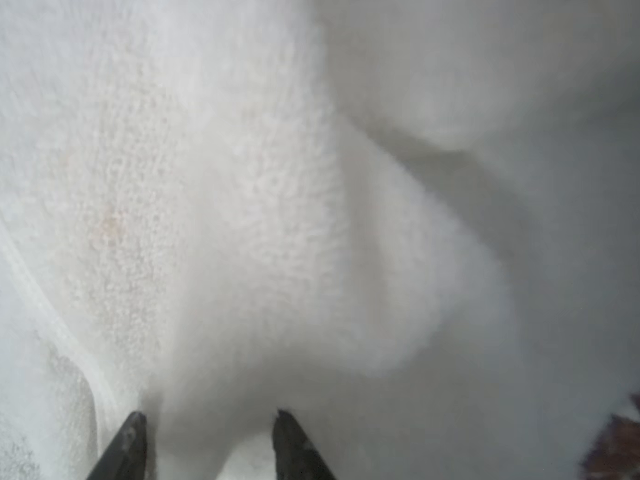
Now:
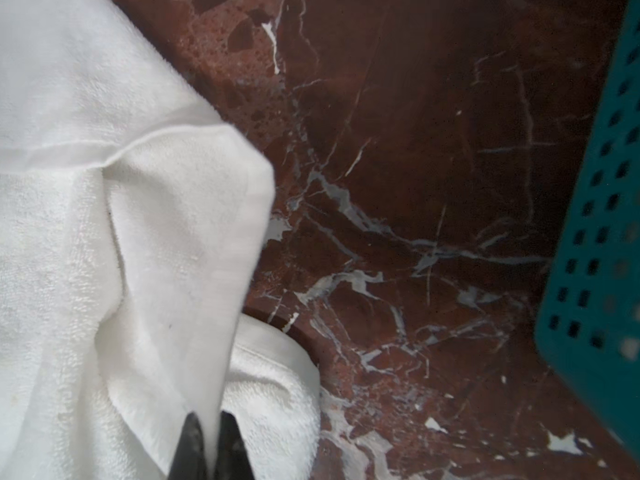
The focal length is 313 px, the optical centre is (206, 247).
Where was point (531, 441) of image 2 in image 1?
out of view
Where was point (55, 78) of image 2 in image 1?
out of view
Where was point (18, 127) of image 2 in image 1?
out of view
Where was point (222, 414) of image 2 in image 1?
moved
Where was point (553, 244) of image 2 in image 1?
out of view
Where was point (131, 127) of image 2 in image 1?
out of view
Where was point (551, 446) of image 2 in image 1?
out of view
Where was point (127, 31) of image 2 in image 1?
out of view
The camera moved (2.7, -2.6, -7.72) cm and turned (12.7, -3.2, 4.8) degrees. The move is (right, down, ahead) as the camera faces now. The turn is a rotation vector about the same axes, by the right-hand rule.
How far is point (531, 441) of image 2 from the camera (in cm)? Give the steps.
Match in image 1: out of view, so can't triangulate
Estimated depth ≈ 14.1 cm
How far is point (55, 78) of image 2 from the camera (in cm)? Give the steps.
Match in image 1: out of view, so can't triangulate
Estimated depth ≈ 17.6 cm
